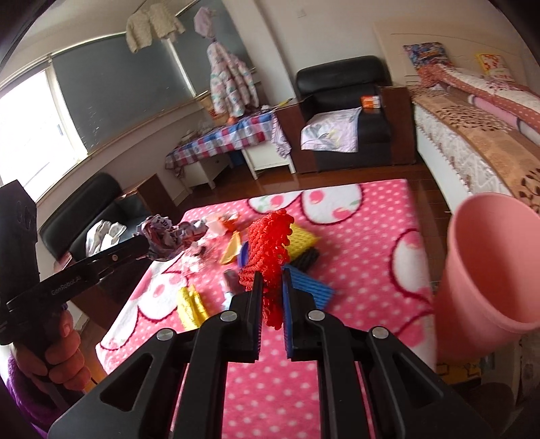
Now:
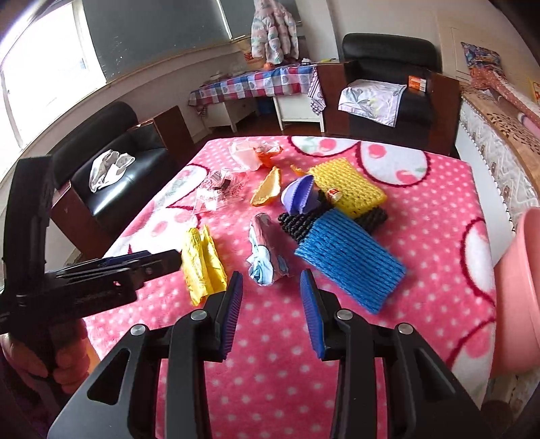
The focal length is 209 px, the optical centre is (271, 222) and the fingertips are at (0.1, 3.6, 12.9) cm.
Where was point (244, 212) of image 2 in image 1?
[218, 270]
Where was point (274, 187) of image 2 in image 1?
[237, 247]
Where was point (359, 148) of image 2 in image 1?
[302, 198]
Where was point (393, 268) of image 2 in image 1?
[322, 292]
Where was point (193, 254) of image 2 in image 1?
[185, 305]
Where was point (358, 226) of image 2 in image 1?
[293, 267]
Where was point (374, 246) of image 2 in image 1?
[306, 279]
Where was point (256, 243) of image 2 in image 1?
[225, 291]
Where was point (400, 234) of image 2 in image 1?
[332, 264]
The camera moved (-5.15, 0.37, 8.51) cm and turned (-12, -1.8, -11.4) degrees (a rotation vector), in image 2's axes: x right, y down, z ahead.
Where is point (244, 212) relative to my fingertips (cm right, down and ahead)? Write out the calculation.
In image 1: (218, 270)
Lens distortion: too large to triangulate
Depth ≈ 26.8 cm
Right of the camera = (x − centre x) × depth / focal length = (244 − 271) × 26.8 / 209 = -3.5 cm
Down from the camera = (y − centre y) × depth / focal length = (212 − 222) × 26.8 / 209 = -1.3 cm
Offset = (right, down, depth) − fingertips = (-3.5, -1.3, 26.8) − (0.1, 3.6, 12.9) = (-3.6, -4.9, 13.9) cm
Is that point where the fingertips would close? no
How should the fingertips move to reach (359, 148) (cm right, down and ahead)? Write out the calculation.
In image 1: (302, 198)
Lens distortion: too large to triangulate
Depth ≈ 29.5 cm
Right of the camera ≈ 14.0 cm
Down from the camera ≈ -11.8 cm
Offset = (right, down, depth) − fingertips = (14.0, -11.8, 29.5) − (0.1, 3.6, 12.9) = (13.9, -15.4, 16.6) cm
Is that point where the fingertips would close? no
